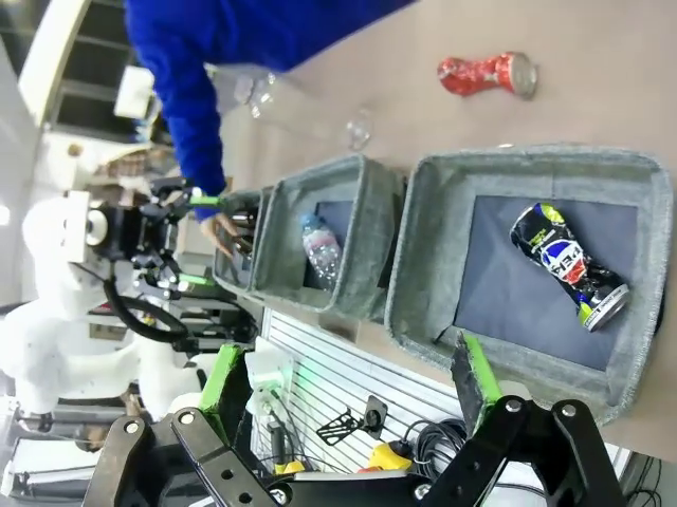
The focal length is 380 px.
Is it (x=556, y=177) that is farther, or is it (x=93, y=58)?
(x=93, y=58)

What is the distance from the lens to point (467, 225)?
1.481 ft

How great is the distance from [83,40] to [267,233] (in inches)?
243.36

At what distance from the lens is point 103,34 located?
4.428m

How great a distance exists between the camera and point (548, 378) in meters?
0.341

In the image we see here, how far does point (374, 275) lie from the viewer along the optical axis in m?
0.494

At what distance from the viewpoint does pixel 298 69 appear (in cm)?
88.0

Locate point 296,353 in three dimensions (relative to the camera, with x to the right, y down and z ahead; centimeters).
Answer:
(-11.3, 24.5, 100.6)

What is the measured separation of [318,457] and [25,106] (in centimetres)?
549.3

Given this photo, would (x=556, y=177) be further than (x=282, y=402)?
No

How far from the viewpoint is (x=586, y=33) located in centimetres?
32.6

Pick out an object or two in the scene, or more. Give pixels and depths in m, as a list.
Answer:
- red can (487,74): 0.391 m

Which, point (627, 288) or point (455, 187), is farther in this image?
point (455, 187)

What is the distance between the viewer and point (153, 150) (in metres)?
5.477

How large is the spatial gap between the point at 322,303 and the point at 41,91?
5.937 meters

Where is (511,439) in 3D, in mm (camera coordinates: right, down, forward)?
(46, 48, 88)

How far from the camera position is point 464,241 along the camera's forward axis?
45.2cm

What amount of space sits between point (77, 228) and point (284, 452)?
0.865 m
